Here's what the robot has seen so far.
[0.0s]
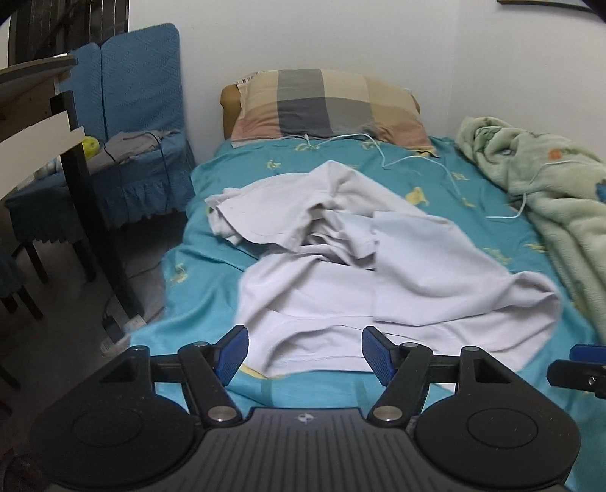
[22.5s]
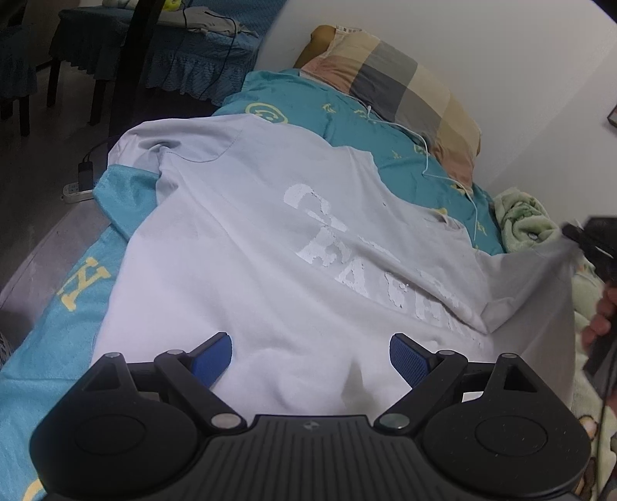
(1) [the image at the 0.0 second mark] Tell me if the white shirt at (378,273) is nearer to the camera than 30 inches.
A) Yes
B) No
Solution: A) Yes
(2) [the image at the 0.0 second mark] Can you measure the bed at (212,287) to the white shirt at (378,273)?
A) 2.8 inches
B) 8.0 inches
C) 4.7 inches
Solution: B) 8.0 inches
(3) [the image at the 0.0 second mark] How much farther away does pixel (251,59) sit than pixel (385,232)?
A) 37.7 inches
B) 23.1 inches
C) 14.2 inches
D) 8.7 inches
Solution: B) 23.1 inches
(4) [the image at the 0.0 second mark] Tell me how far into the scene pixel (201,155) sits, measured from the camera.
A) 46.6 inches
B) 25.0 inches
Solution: A) 46.6 inches
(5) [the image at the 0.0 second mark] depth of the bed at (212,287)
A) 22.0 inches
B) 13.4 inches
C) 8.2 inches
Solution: B) 13.4 inches
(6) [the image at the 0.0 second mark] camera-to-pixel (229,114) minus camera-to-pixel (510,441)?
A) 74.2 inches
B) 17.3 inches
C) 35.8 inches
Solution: C) 35.8 inches
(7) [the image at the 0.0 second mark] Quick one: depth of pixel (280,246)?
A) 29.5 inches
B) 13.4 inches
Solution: B) 13.4 inches
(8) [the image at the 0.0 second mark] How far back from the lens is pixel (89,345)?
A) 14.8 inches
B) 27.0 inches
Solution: B) 27.0 inches
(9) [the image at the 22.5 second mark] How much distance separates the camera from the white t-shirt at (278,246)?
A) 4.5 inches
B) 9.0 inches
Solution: B) 9.0 inches
